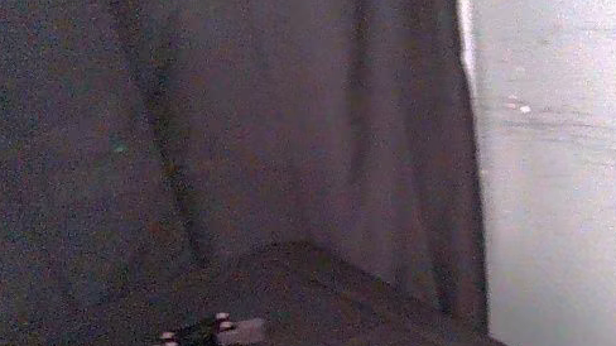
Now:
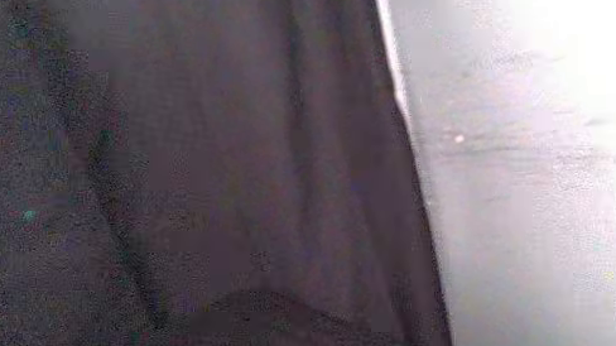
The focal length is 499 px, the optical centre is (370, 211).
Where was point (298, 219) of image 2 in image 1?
[348, 175]
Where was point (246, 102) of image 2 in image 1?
[308, 49]
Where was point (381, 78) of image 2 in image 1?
[449, 35]
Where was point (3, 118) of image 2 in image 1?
[68, 43]
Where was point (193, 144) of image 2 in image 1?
[251, 88]
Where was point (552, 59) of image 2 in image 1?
out of view
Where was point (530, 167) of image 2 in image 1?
[600, 147]
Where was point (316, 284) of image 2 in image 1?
[358, 243]
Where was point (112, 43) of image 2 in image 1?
out of view
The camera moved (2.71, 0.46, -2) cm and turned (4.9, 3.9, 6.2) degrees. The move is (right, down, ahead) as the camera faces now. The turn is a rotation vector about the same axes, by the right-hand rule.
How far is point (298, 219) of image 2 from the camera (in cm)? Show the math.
Match in image 1: (348, 175)
Lens distortion: small
Without the rotation = (348, 175) rotated by (-4.9, -3.9, -6.2) degrees = (312, 222)
Parallax in x = 312 − 298 = 14 px
Pixels from centre = 312 − 370 = -58 px
Depth = (focal length × move right − pixels from centre × move ahead) ÷ parallax = (499 × 2.71 − (-58) × (-2)) ÷ 14 = (1352.29 − 116) ÷ 14 = 1236.29 ÷ 14 = 88.3 cm
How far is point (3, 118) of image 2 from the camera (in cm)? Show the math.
Match in image 1: (68, 43)
Lens distortion: small
Without the rotation = (68, 43) rotated by (-4.9, -3.9, -6.2) degrees = (12, 119)
Parallax in x = 12 − 3 = 9 px, too small to triangulate
Estimated depth ≈ 62.7 cm
